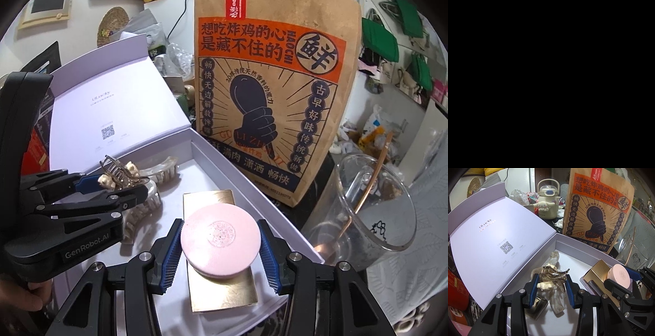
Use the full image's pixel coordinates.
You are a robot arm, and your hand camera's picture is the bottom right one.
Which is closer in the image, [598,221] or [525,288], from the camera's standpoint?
[525,288]

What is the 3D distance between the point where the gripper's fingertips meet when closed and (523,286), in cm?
6.4

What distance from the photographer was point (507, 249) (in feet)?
0.400

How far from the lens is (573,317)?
0.377 feet

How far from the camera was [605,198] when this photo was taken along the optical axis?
0.096 metres

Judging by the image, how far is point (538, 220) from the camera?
0.175m

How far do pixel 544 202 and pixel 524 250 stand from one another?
0.239 meters

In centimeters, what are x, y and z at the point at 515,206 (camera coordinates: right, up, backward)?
(-9.5, 13.2, -16.8)

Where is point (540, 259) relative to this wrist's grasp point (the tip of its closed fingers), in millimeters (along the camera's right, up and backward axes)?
(-22, 26, -34)

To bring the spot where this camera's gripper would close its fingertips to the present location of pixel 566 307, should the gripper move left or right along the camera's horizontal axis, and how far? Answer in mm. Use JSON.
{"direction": "right", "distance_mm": 30}

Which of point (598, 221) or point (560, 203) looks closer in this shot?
point (598, 221)

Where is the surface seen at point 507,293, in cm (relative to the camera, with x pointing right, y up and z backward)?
(-7.4, -6.4, -10.7)

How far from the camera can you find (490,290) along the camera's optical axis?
0.283 feet

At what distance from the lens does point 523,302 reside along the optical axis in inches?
2.55

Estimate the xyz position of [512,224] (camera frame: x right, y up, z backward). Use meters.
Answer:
(-0.082, 0.065, -0.144)

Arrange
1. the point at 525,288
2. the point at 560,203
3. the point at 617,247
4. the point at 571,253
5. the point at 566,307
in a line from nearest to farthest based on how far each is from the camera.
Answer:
the point at 525,288
the point at 566,307
the point at 571,253
the point at 617,247
the point at 560,203

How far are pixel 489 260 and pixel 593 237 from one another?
8.72 inches

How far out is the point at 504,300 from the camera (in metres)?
0.063

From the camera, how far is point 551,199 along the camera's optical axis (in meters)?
0.257

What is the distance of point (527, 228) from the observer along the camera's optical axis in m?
0.154

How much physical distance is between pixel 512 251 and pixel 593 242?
0.186 m

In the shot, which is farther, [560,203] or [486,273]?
[560,203]

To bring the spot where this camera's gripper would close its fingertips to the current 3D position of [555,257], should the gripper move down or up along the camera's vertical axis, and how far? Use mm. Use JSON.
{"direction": "up", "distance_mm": 30}

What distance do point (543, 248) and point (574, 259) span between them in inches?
3.52

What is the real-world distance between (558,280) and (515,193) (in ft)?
1.083

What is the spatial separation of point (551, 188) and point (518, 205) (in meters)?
0.175

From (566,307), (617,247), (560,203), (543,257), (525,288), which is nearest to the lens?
(525,288)
